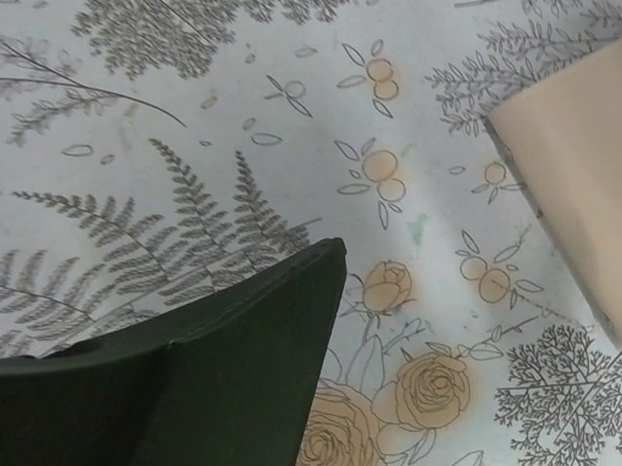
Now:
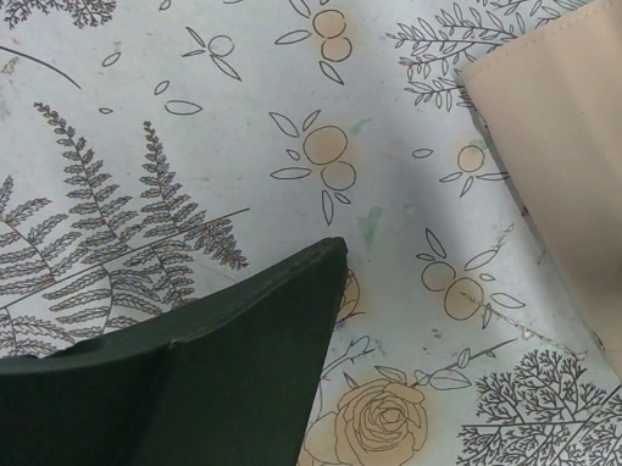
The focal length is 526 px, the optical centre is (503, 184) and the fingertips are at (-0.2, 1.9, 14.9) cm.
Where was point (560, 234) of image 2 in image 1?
[572, 233]
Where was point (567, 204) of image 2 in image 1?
[578, 209]
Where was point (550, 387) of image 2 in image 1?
[566, 355]
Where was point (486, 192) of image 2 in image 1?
[507, 199]
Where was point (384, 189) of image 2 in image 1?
[428, 199]
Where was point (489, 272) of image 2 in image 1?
[513, 263]
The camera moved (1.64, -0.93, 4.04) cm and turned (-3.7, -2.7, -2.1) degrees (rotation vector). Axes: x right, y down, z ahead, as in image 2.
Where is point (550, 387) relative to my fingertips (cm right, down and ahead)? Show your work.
Match in image 1: (566, 355)
Lens distortion: small
Without the rotation = (566, 355) rotated by (3.7, 2.7, 2.1) degrees = (584, 322)
Disparity in y = 322 - 387 = -65 px
Pixels from centre = 322 - 184 = 138 px
Depth = (focal length × move down - pixels from centre × move ahead) / disparity = (526 × (-0.93) - 138 × 4.04) / (-65) = (-489.18 - 557.52) / (-65) = -1046.7 / (-65) = 16.1 cm
Right of the camera = (x - centre x) × depth / focal length = (550 - 503) × 16.1 / 526 = 1.4 cm
Down from the camera = (y - centre y) × depth / focal length = (387 - 184) × 16.1 / 526 = 6.2 cm
From the fingertips = (right, down, depth) - fingertips = (1.4, 6.2, 16.1) - (-0.2, 1.9, 14.9) = (1.6, 4.3, 1.2) cm
Is that point where the fingertips would close? no
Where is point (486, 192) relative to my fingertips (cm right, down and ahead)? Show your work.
Match in image 1: (507, 199)
Lens distortion: small
Without the rotation = (507, 199) rotated by (3.7, 2.7, 2.1) degrees = (532, 166)
Disparity in x = 532 - 486 = 46 px
Pixels from centre = 532 - 503 = 29 px
Depth = (focal length × move right - pixels from centre × move ahead) / disparity = (526 × 1.64 - 29 × 4.04) / 46 = (862.64 - 117.16) / 46 = 745.48 / 46 = 16.2 cm
Right of the camera = (x - centre x) × depth / focal length = (486 - 503) × 16.2 / 526 = -0.5 cm
Down from the camera = (y - centre y) × depth / focal length = (192 - 184) × 16.2 / 526 = 0.2 cm
From the fingertips = (right, down, depth) - fingertips = (-0.5, 0.2, 16.2) - (-0.2, 1.9, 14.9) = (-0.3, -1.7, 1.3) cm
Is that point where the fingertips would close? no
